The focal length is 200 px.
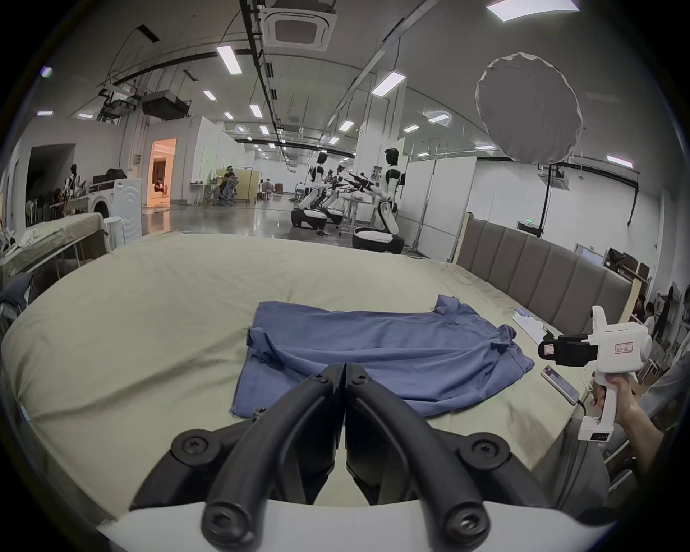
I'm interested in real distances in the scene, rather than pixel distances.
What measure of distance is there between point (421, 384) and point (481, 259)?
1091 millimetres

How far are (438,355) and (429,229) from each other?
3.312m

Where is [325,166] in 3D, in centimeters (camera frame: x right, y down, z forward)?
(-39.5, -215.5, 361.7)

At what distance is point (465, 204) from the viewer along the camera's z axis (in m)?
2.435

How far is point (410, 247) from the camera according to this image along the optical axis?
3.774 meters

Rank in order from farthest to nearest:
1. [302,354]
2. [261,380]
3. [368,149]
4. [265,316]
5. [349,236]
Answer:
[368,149] → [349,236] → [265,316] → [302,354] → [261,380]

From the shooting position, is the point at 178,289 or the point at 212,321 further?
the point at 178,289

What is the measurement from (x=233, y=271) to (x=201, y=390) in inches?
17.05

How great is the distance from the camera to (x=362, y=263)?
35.22 inches

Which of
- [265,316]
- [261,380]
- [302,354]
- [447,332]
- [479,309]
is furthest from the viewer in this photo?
[479,309]

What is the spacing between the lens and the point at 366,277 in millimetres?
739

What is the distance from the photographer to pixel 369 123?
16.700ft

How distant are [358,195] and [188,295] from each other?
4.070 m

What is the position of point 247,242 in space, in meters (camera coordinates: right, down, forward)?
(-0.463, -0.164, 0.888)

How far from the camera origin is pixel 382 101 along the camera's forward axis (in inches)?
187.43

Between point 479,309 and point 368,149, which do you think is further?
point 368,149

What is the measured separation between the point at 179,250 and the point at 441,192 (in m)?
3.491

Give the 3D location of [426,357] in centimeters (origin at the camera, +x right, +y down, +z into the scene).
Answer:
(16.2, 16.1, 36.7)

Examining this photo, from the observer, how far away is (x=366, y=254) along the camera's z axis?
3.511 ft

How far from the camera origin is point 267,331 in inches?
13.71

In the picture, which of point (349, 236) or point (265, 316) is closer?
point (265, 316)

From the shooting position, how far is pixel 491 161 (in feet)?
19.935

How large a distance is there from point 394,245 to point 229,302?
2.529 meters
